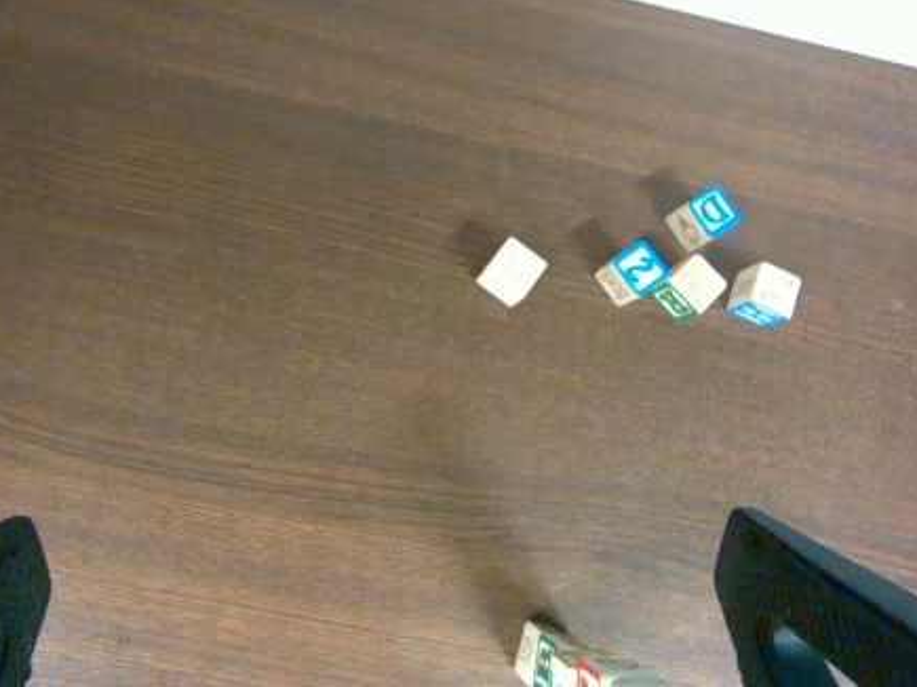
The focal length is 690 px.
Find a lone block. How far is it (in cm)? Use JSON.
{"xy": [513, 270], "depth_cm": 44.4}
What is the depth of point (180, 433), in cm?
42.8
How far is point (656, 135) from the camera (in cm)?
51.4
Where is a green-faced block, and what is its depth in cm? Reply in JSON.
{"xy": [686, 287], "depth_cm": 45.5}
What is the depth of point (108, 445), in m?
0.422
